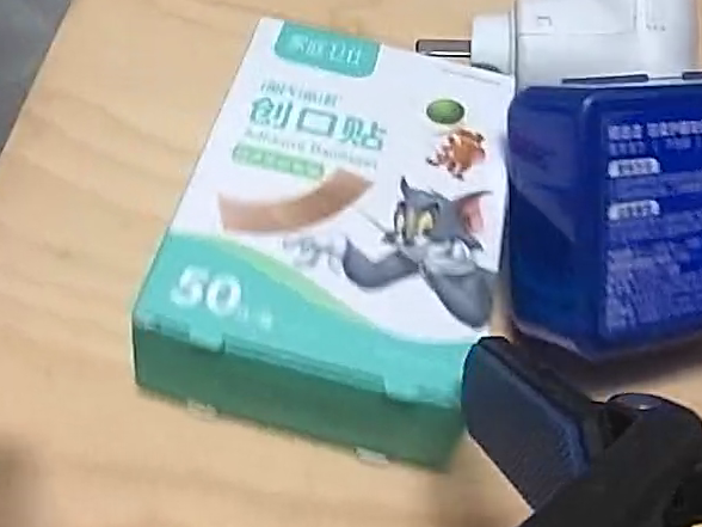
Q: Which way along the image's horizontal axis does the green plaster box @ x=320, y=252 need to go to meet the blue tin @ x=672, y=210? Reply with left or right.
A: right
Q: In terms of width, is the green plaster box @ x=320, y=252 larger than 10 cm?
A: no
